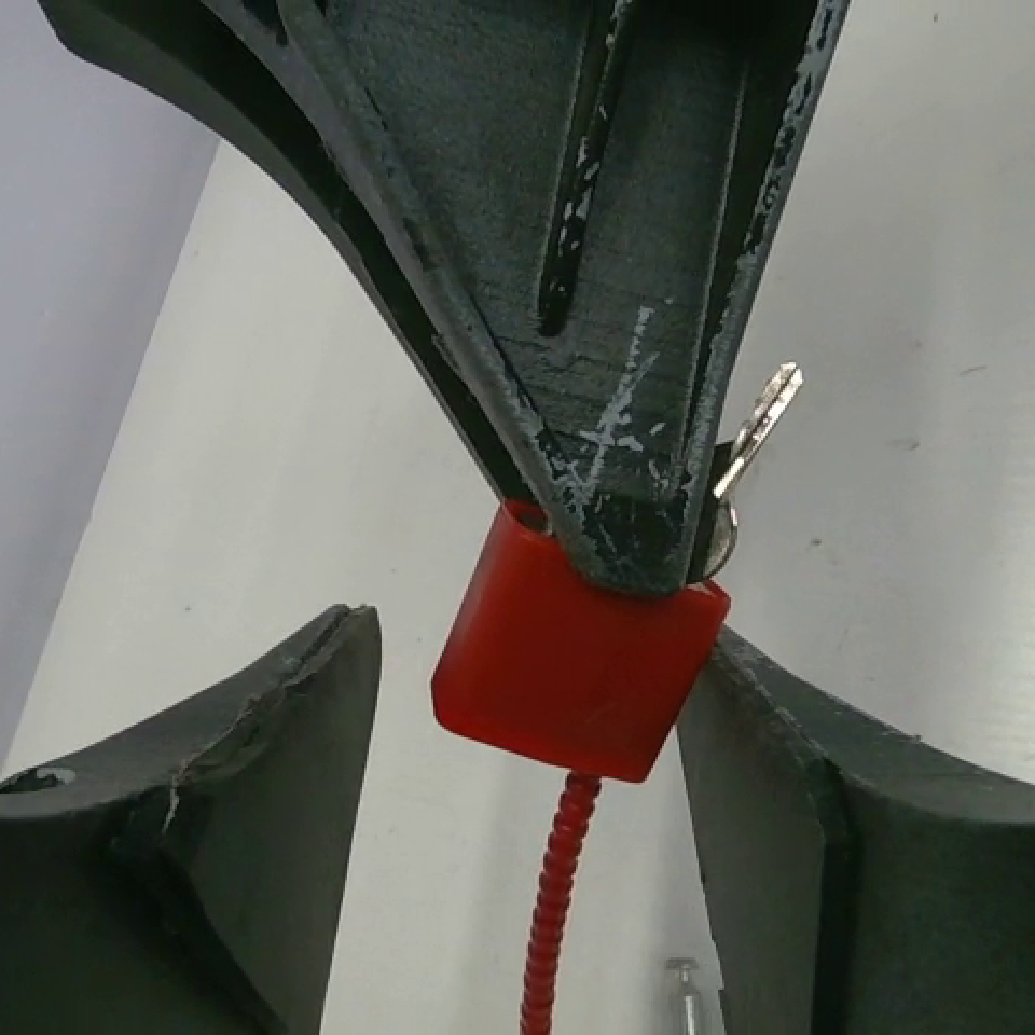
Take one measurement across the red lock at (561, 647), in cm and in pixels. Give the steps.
Actual size ~ 3.2 cm
Endpoints: (461, 606), (684, 698)
Size in pixels = sqrt((684 - 461)**2 + (698 - 606)**2) = 241 px
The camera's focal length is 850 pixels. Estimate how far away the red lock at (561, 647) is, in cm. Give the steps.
Depth = focal length * actual size / size in pixels = 850 * 3.2 / 241 = 11.3 cm
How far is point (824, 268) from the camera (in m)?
0.310
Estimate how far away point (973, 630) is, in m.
0.241
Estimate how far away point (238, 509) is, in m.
0.470
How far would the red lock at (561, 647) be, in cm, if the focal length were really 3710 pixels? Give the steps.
Depth = focal length * actual size / size in pixels = 3710 * 3.2 / 241 = 49.3 cm
